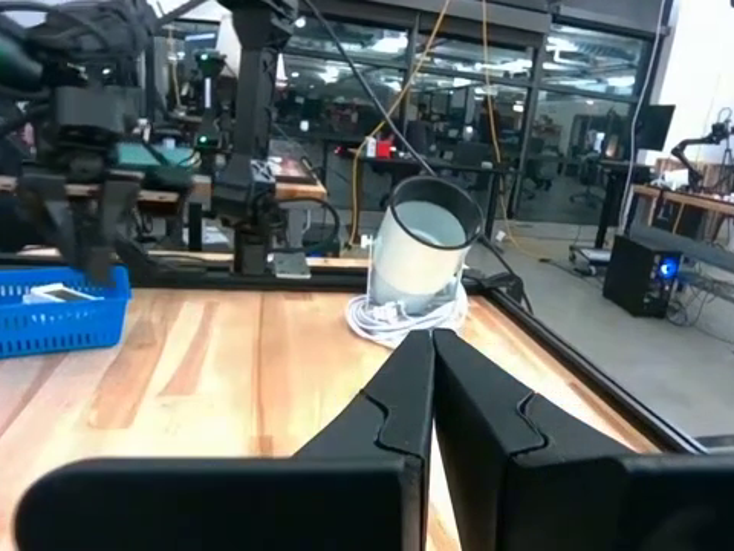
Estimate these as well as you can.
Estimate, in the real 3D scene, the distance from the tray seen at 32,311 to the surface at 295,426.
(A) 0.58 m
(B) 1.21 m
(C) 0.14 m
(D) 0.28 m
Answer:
(D) 0.28 m
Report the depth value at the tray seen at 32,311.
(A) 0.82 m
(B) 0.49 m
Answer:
(B) 0.49 m
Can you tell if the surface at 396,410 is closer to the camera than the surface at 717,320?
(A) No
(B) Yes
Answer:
(B) Yes
